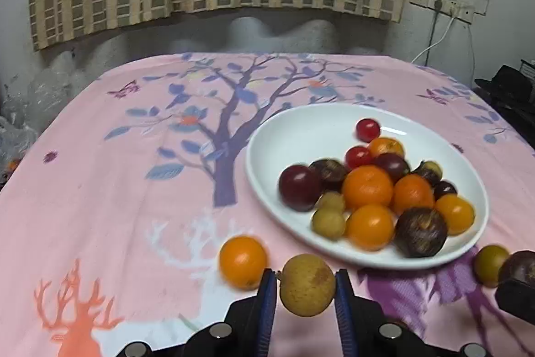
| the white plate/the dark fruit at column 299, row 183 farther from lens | white plate |
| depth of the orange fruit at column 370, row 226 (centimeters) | 20.8 |
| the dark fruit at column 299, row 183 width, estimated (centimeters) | 3.6 |
